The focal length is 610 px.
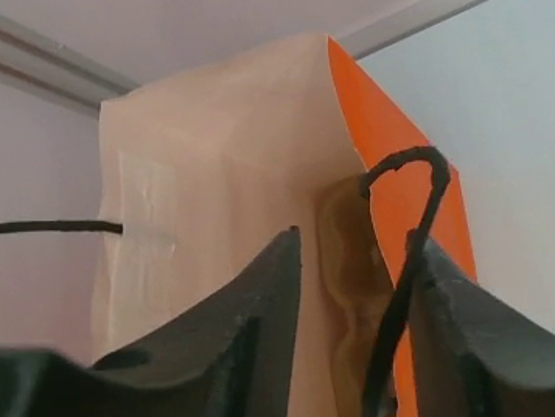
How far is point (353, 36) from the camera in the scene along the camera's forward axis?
1.715 ft

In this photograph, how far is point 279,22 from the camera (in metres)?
0.496

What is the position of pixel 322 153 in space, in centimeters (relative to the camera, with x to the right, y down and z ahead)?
(3.1, -3.8, 41.0)

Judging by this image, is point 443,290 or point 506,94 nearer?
point 443,290

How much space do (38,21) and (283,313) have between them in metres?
0.400

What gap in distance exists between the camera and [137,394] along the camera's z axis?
0.046 metres

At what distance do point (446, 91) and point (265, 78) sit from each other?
242 millimetres

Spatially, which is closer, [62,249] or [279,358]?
[279,358]

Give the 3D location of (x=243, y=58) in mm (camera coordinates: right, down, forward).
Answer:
(-15, -67, 271)

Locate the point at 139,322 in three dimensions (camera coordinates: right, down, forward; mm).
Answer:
(-61, 51, 285)

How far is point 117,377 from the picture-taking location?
68mm

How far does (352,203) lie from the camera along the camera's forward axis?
46.6 cm

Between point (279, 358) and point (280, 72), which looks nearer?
point (279, 358)

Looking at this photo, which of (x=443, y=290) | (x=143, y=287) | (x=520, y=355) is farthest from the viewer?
(x=143, y=287)

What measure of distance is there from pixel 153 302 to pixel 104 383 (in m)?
0.258

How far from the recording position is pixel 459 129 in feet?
1.524

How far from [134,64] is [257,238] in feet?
0.701

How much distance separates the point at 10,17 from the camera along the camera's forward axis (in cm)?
43.1

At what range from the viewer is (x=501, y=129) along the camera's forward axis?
1.474 ft

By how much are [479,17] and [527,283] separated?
0.708 ft

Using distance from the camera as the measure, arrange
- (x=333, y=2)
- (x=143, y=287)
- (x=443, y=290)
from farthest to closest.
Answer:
(x=333, y=2), (x=143, y=287), (x=443, y=290)

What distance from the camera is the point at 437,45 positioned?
484 mm

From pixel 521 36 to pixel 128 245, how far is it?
0.343m
